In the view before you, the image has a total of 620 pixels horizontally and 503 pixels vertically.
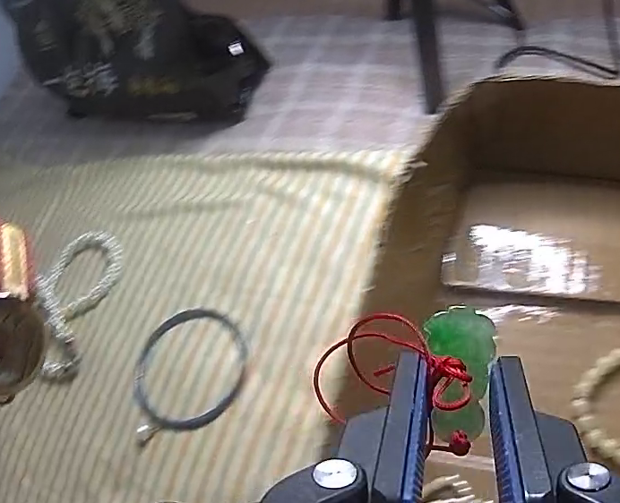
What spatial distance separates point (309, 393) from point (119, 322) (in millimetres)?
140

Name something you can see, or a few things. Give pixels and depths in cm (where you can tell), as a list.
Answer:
- red cord (365, 346)
- green pendant (460, 342): 12.0 cm

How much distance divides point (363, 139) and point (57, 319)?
23.6 cm

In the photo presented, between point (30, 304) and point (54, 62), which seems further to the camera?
point (54, 62)

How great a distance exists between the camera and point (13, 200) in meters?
0.45

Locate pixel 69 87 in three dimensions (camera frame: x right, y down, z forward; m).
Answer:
(-0.228, -0.142, 0.457)

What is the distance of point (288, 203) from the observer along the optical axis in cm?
33.4

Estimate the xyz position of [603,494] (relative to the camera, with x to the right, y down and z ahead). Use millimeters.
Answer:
(41, 38, 68)

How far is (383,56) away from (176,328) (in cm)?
24.7

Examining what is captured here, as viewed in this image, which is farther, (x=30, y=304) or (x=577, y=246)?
(x=577, y=246)

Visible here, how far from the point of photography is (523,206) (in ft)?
0.89

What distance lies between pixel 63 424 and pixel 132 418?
0.184 feet

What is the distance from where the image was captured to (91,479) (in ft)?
0.91

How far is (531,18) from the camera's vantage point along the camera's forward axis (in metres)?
0.38

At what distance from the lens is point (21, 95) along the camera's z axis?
22.91 inches

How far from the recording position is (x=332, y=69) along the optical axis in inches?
16.05

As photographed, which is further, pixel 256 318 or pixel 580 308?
pixel 256 318

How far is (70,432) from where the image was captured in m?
0.30
